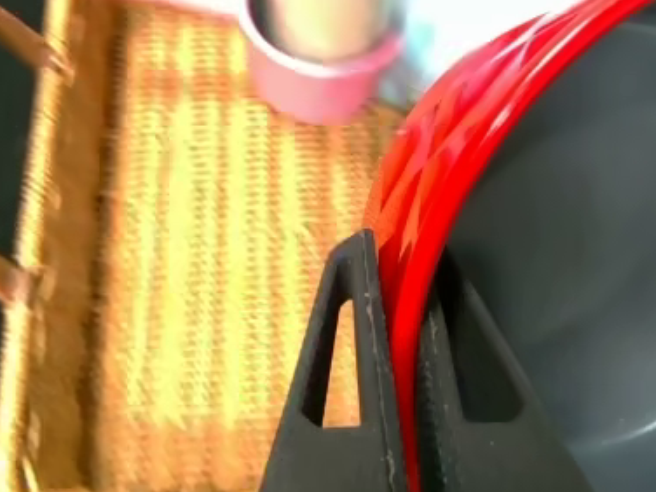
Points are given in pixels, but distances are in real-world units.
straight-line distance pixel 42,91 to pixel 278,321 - 15.5 centimetres
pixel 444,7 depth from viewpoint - 26.6 centimetres
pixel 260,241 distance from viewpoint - 31.3 centimetres
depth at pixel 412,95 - 31.3 centimetres
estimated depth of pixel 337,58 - 28.6 centimetres
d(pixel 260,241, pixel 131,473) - 13.4 centimetres
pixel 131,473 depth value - 26.8 centimetres
